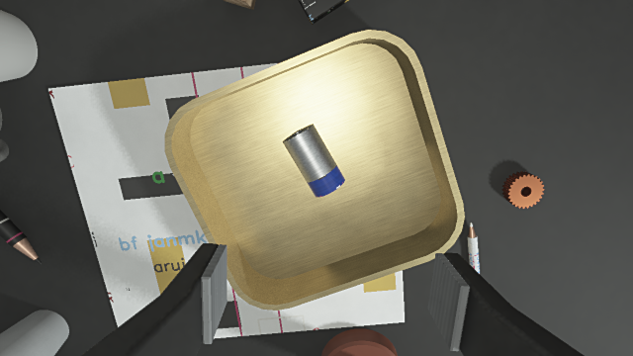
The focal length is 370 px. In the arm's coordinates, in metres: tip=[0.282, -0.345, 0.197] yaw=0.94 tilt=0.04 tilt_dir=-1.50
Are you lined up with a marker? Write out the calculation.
Marker: at (16, 237)
Where the gripper would land: (322, 147)
Error right in the picture ≈ -0.307 m
Error up in the picture ≈ -0.117 m
Picture right, in the arm's axes = (cos(yaw), sin(yaw)) = (cos(0.94), sin(0.94)) = (0.590, 0.808)
Picture up, in the arm's axes = (-sin(yaw), cos(yaw)) = (-0.808, 0.590)
Move = error right * picture right + error up * picture up = -0.307 * (0.590, 0.808) + (-0.117) * (-0.808, 0.590) = (-0.087, -0.317) m
Goal = tip + move = (0.282, -0.345) + (-0.087, -0.317) = (0.195, -0.662) m
Distance to move = sqrt((-0.087)^2 + (-0.317)^2) = 0.329 m
Lined up (within 0.02 m)? 0.329 >= 0.02, so no
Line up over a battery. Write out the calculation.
Battery: at (314, 160)
Where the gripper would land: (322, 147)
Error right in the picture ≈ -0.007 m
Error up in the picture ≈ -0.011 m
Picture right, in the arm's axes = (cos(yaw), sin(yaw)) = (cos(0.94), sin(0.94)) = (0.590, 0.808)
Picture up, in the arm's axes = (-sin(yaw), cos(yaw)) = (-0.808, 0.590)
Move = error right * picture right + error up * picture up = -0.007 * (0.590, 0.808) + (-0.011) * (-0.808, 0.590) = (0.005, -0.012) m
Goal = tip + move = (0.282, -0.345) + (0.005, -0.012) = (0.287, -0.357) m
Distance to move = sqrt(0.005^2 + (-0.012)^2) = 0.013 m
Lined up to begin with (within 0.02 m)? 0.013 < 0.02, so yes
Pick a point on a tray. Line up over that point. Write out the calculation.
Tray: at (273, 199)
Where the gripper would land: (322, 147)
Error right in the picture ≈ -0.046 m
Error up in the picture ≈ -0.061 m
Picture right, in the arm's axes = (cos(yaw), sin(yaw)) = (cos(0.94), sin(0.94)) = (0.590, 0.808)
Picture up, in the arm's axes = (-sin(yaw), cos(yaw)) = (-0.808, 0.590)
Move = error right * picture right + error up * picture up = -0.046 * (0.590, 0.808) + (-0.061) * (-0.808, 0.590) = (0.022, -0.073) m
Goal = tip + move = (0.282, -0.345) + (0.022, -0.073) = (0.304, -0.418) m
Distance to move = sqrt(0.022^2 + (-0.073)^2) = 0.076 m
Lined up to begin with (within 0.02 m)? 0.076 >= 0.02, so no
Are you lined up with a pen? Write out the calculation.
Pen: at (473, 249)
Where the gripper would land: (322, 147)
Error right in the picture ≈ 0.163 m
Error up in the picture ≈ -0.103 m
Picture right, in the arm's axes = (cos(yaw), sin(yaw)) = (cos(0.94), sin(0.94)) = (0.590, 0.808)
Picture up, in the arm's axes = (-sin(yaw), cos(yaw)) = (-0.808, 0.590)
Move = error right * picture right + error up * picture up = 0.163 * (0.590, 0.808) + (-0.103) * (-0.808, 0.590) = (0.179, 0.071) m
Goal = tip + move = (0.282, -0.345) + (0.179, 0.071) = (0.461, -0.274) m
Distance to move = sqrt(0.179^2 + 0.071^2) = 0.193 m
Lined up (within 0.02 m)? 0.193 >= 0.02, so no
